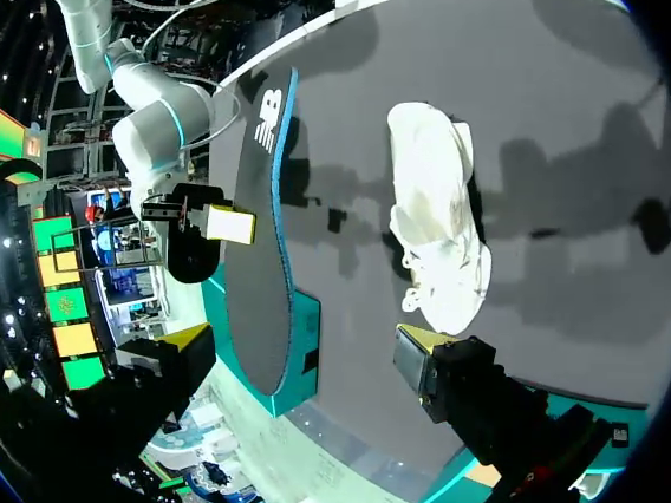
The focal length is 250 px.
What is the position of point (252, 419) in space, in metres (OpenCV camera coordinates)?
(-1.310, 2.835, 3.311)

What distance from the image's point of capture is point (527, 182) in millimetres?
233

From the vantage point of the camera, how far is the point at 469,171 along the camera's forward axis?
27.5 cm

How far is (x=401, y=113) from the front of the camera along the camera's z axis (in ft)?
0.717

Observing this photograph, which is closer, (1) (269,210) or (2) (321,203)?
(1) (269,210)

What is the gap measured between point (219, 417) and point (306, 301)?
584.2 cm

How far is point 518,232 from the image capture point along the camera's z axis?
0.254 metres

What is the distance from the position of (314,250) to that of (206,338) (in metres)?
0.416

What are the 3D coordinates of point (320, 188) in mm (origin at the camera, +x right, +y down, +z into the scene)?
(-28, -121, 467)

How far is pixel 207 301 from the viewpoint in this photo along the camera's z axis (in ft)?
2.245

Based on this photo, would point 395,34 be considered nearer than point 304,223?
Yes

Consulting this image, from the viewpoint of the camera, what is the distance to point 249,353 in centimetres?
18.0

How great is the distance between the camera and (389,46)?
306 mm

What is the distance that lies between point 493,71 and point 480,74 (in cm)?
2.1

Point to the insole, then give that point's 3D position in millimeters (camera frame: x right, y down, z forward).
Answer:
(251,253), at (-60, 2, 173)

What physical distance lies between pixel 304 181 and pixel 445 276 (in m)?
0.352

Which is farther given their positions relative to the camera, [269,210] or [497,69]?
[497,69]

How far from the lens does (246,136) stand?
18.1cm
